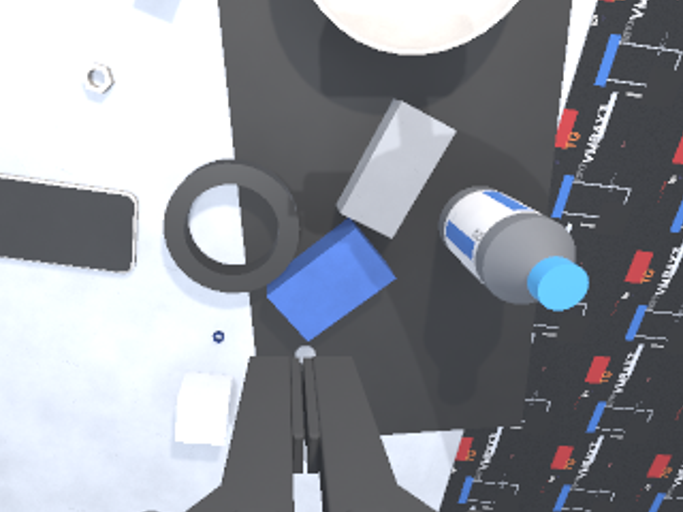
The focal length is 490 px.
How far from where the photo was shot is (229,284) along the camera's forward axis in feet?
1.317

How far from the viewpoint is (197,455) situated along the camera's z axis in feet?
1.600

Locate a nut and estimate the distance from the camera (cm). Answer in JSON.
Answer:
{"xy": [107, 77], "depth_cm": 34.9}

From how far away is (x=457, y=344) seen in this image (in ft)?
1.565

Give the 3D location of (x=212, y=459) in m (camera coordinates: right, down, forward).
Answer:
(-0.133, 0.209, 0.492)

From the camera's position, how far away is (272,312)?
0.442 metres

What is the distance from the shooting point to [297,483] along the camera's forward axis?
20.27 inches

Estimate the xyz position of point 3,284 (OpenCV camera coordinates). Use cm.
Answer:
(-29.6, 2.6, 40.1)

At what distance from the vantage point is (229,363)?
0.456 meters

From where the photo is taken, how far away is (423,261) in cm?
44.3

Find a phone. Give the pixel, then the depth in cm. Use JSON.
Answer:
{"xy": [43, 220], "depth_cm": 37.9}

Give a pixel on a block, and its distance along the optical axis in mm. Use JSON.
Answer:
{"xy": [329, 280], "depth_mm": 401}

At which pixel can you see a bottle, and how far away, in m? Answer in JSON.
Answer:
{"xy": [513, 248], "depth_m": 0.329}

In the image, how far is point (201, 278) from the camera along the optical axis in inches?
15.61

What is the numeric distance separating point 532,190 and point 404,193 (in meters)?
0.118

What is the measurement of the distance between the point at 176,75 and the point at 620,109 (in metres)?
0.990
